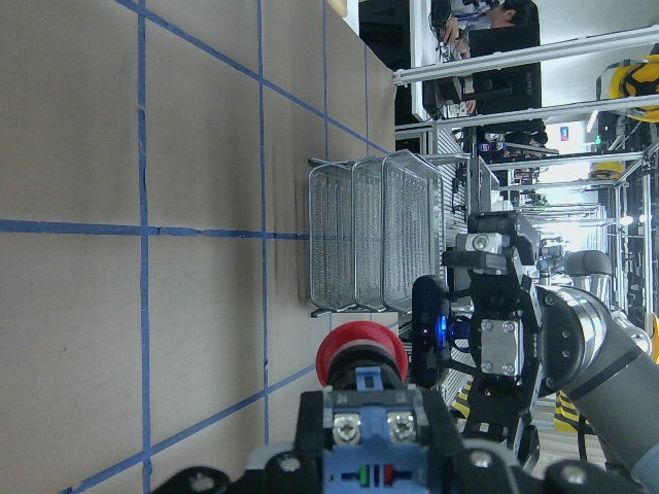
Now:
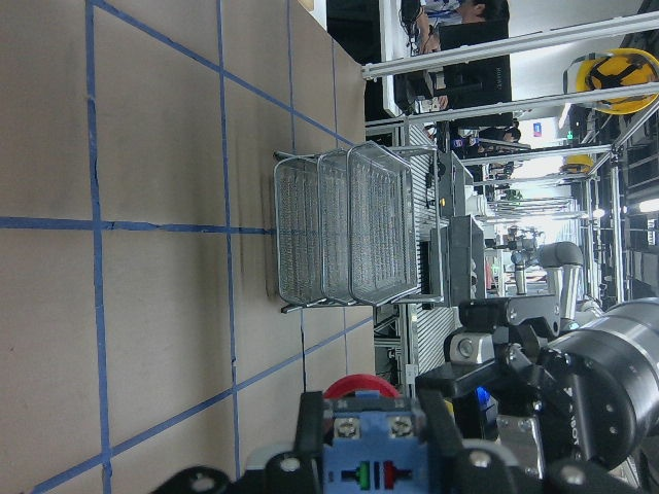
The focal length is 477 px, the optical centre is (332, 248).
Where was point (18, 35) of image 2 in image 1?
[77, 48]
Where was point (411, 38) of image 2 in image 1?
[440, 42]
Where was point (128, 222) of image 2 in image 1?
[172, 228]
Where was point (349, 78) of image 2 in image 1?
[381, 84]
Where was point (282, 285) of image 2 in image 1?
[313, 290]
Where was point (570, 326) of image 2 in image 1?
moved
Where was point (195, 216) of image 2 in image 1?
[233, 222]
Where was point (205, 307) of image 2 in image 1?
[240, 310]
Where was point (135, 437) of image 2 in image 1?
[174, 437]
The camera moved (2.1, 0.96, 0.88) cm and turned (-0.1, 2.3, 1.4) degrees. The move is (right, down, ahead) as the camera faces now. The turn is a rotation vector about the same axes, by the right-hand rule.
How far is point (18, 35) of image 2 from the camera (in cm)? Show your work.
Same point in image 1: (77, 48)
Lens distortion: small
Corrected for the turn = (77, 48) rotated by (0.1, -2.3, -1.4) degrees = (47, 49)
Parallax in x = 47 - 18 = 29 px
Pixels from centre = 47 - 332 = -285 px
Depth = (focal length * move right - pixels from centre * move ahead) / parallax = (477 * 2.1 - (-285) * 0.88) / 29 = (1001.7 - (-250.8)) / 29 = 1252.5 / 29 = 43.2 cm
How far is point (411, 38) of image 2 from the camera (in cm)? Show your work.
Same point in image 1: (440, 42)
Lens distortion: small
Corrected for the turn = (440, 42) rotated by (0.1, -2.3, -1.4) degrees = (415, 40)
Parallax in x = 415 - 411 = 4 px, too small to triangulate
Estimated depth ~ 214.9 cm
